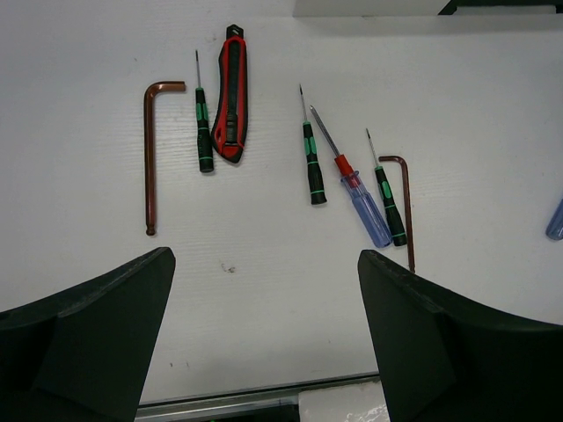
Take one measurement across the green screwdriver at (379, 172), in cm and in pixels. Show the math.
Physical span ~ 14.8 cm
Endpoints: (366, 128), (402, 245)
Span in the image = sqrt((402 - 366)**2 + (245 - 128)**2) = 122 px
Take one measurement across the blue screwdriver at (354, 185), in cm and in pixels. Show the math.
Physical span ~ 18.6 cm
Endpoints: (311, 105), (386, 245)
Span in the image = sqrt((386 - 311)**2 + (245 - 105)**2) = 159 px
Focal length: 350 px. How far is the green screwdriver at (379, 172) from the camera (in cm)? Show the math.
Depth = focal length * physical span / span in the image = 350 * 14.8 / 122 = 42.5 cm
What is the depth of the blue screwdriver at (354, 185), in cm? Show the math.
Depth = focal length * physical span / span in the image = 350 * 18.6 / 159 = 40.9 cm
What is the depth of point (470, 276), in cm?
42.2
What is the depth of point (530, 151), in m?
0.44
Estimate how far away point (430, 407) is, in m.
0.08
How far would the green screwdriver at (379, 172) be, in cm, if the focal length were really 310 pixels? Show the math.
Depth = focal length * physical span / span in the image = 310 * 14.8 / 122 = 37.6 cm
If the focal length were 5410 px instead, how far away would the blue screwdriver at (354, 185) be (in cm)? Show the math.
Depth = focal length * physical span / span in the image = 5410 * 18.6 / 159 = 632.9 cm
